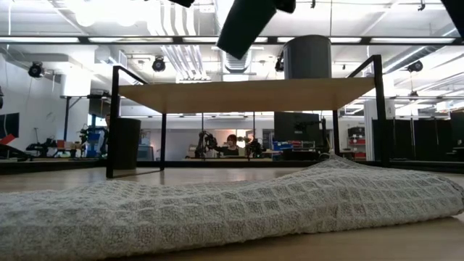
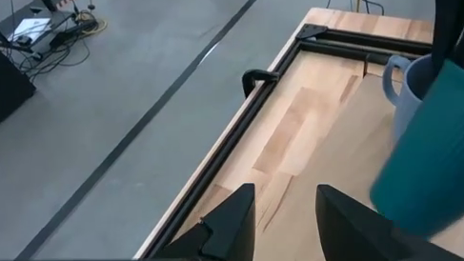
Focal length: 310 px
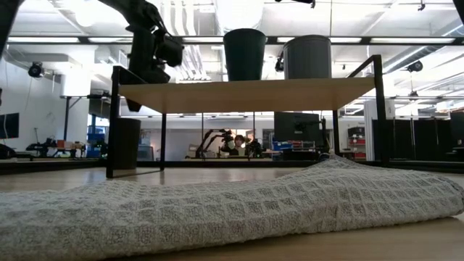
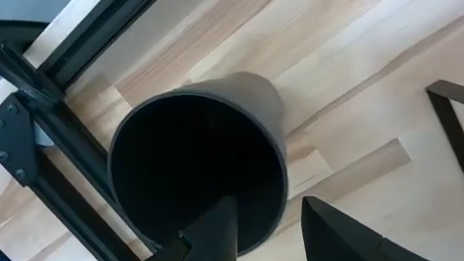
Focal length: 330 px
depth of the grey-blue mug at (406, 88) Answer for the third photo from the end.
28.4 cm
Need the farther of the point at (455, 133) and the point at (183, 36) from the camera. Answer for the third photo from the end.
the point at (183, 36)
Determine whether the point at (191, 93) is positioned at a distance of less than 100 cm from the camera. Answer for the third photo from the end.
no
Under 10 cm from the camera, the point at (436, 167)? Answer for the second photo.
no
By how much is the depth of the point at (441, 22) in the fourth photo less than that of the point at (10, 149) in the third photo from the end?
191.4 cm
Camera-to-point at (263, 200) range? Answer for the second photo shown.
50.8 cm
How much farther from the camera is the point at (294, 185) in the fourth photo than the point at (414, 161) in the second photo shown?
8.6 cm
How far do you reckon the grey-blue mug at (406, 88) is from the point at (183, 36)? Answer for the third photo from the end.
247.7 cm
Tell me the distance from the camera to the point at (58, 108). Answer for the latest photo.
28.9 cm
